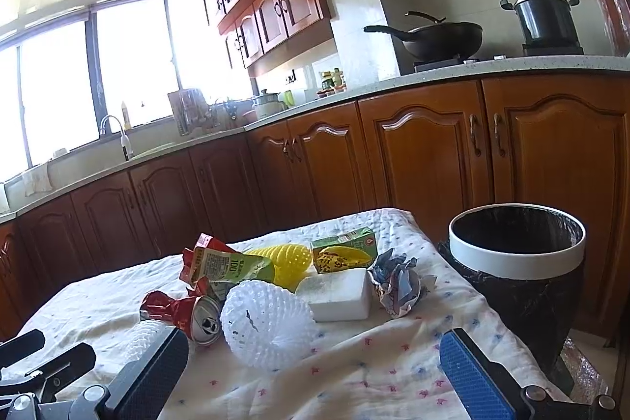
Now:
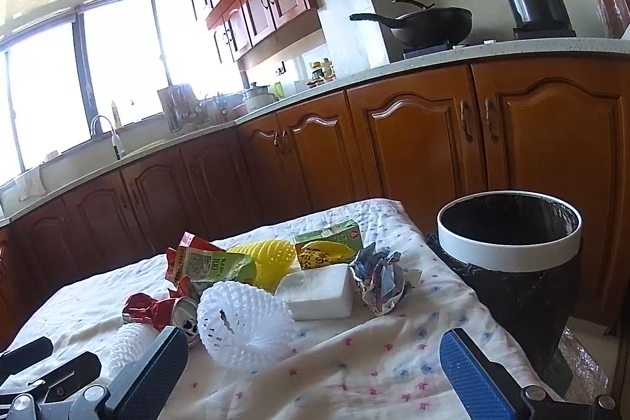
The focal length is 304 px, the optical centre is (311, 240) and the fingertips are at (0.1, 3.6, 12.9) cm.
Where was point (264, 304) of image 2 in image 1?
[289, 304]
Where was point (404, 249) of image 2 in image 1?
[417, 256]
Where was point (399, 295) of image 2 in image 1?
[415, 298]
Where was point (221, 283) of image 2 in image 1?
[248, 281]
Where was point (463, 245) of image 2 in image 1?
[474, 253]
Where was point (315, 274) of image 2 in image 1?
[334, 278]
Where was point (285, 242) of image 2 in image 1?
[302, 247]
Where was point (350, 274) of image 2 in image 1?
[368, 278]
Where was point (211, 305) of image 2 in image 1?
[238, 303]
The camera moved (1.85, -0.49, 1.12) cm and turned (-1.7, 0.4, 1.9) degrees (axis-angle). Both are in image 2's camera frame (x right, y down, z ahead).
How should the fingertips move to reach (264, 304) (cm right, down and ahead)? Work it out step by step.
Same point in image 1: (289, 304)
Lens distortion: small
Without the rotation = (289, 304) rotated by (1.7, -0.4, -1.9) degrees = (289, 295)
Shift in x = 289 - 264 = 25 px
Pixels from centre = 289 - 311 = -22 px
Depth = (focal length · move right - pixels from centre · move ahead) / shift = (304 · 1.85 - (-22) · 1.12) / 25 = (562.4 - (-24.64)) / 25 = 587.04 / 25 = 23.5 cm
Right of the camera ≈ -3.7 cm
Down from the camera ≈ 5.1 cm
From the fingertips = (right, down, depth) - fingertips = (-3.7, 5.1, 23.5) - (0.1, 3.6, 12.9) = (-3.8, 1.5, 10.6) cm
Between the fingers? no
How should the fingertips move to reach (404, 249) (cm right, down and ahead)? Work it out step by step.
Same point in image 1: (417, 256)
Lens distortion: too large to triangulate
Depth by eye ≈ 34.6 cm
Right of the camera ≈ 10.9 cm
Down from the camera ≈ 1.1 cm
From the fingertips = (right, down, depth) - fingertips = (10.9, 1.1, 34.6) - (0.1, 3.6, 12.9) = (10.8, -2.5, 21.7) cm
Between the fingers? no
